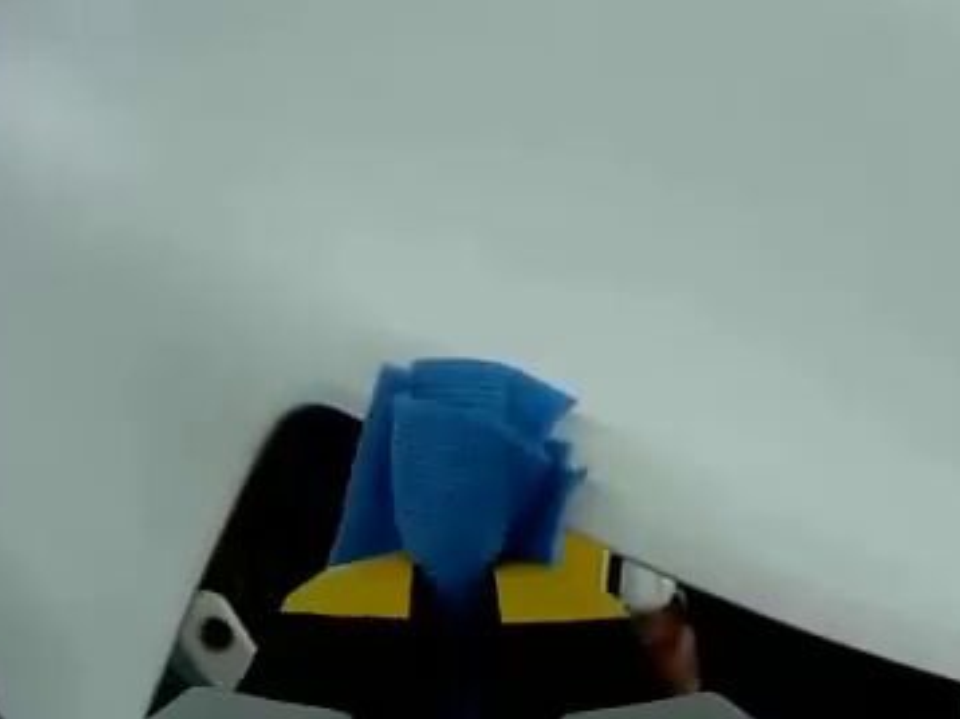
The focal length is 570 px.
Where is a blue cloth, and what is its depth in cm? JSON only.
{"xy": [462, 481], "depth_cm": 10.4}
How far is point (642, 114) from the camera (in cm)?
15.2
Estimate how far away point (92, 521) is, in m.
0.169
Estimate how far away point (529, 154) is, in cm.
15.8
